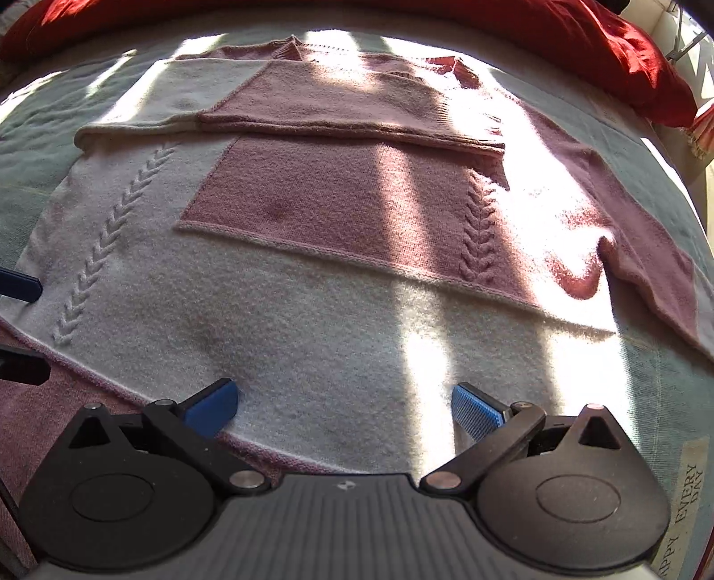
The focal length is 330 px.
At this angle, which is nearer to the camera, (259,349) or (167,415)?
(167,415)

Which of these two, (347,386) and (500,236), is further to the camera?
(500,236)

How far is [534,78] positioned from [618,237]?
0.301 metres

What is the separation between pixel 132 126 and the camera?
20.8cm

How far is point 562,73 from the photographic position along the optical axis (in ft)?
1.210

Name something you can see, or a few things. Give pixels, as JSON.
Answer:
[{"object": "red pillow", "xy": [535, 31]}]

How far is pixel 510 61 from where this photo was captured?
0.342 m

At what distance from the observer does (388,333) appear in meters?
0.161

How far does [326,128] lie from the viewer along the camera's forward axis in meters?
0.208

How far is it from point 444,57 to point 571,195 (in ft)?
0.691

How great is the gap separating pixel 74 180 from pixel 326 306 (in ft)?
0.770

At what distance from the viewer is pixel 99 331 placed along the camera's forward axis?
0.152 metres

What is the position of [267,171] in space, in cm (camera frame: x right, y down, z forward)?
(-5.0, -8.6, 19.5)

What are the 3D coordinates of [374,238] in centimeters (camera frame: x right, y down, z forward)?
(1.5, -3.7, 17.7)

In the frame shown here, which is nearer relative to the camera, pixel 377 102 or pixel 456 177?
pixel 456 177

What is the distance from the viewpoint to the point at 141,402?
140mm

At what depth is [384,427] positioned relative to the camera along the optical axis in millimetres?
144

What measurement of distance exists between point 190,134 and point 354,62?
0.189 meters
